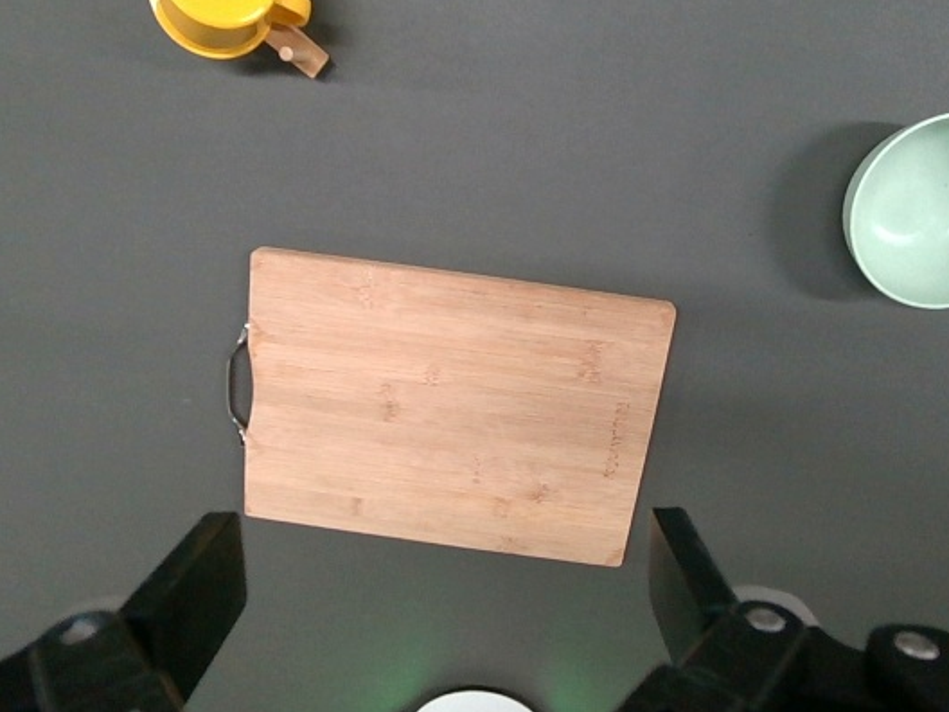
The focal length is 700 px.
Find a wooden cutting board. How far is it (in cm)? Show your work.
Position in the image: (448, 409)
Opposite edges: (253, 381), (650, 436)
Apparent span = √((650 - 253)² + (436 - 381)²) = 401 px
Actual span ≈ 32.4 cm
Distance from the camera = focal length · actual span / apparent span = 700 · 32.4 / 401 = 56.6 cm
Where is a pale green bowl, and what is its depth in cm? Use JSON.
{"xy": [948, 211], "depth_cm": 50.6}
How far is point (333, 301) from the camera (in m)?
0.541
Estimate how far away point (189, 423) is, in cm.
58.8
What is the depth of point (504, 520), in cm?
58.9
